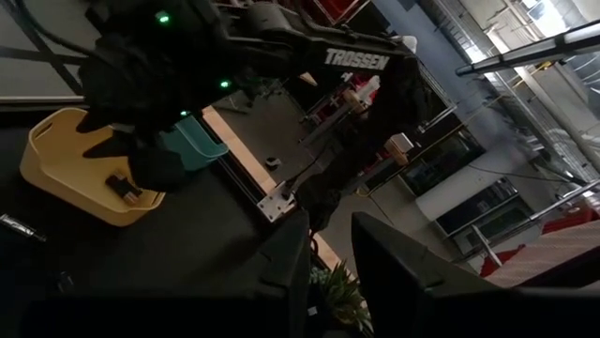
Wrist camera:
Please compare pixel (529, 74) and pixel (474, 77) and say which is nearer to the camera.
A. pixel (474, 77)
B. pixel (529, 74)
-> B.
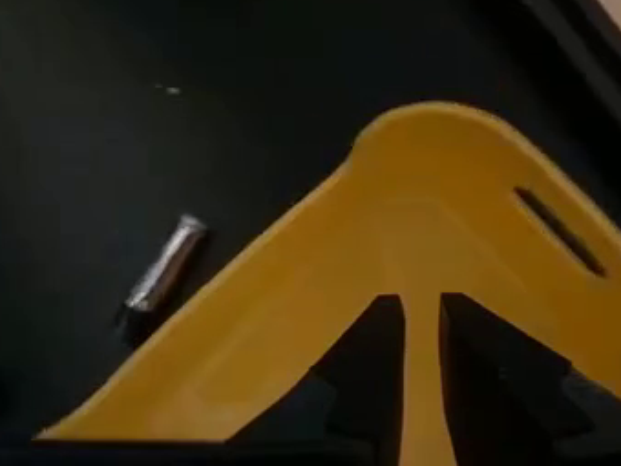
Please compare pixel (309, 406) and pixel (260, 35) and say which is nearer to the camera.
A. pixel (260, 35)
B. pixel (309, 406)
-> B.
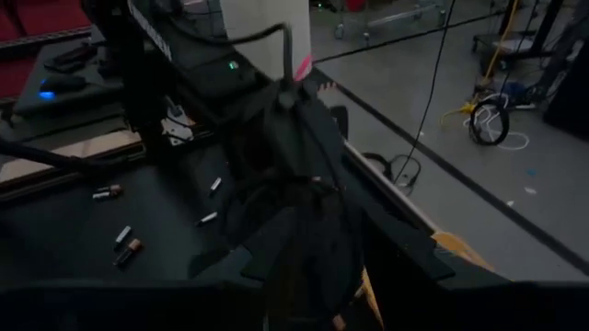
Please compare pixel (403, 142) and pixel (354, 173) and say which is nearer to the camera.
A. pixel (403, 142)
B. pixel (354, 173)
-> B.
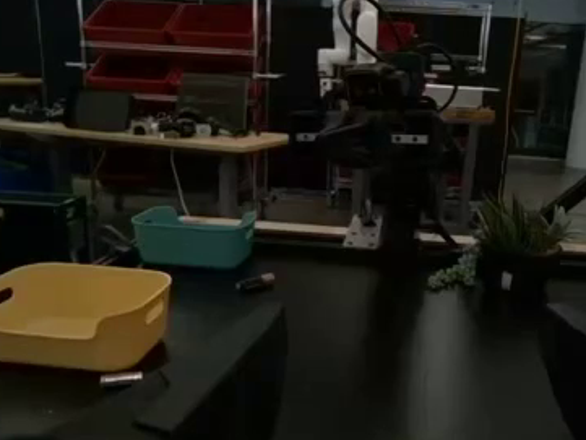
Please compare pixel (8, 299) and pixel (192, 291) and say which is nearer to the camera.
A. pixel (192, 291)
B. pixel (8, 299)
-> B.
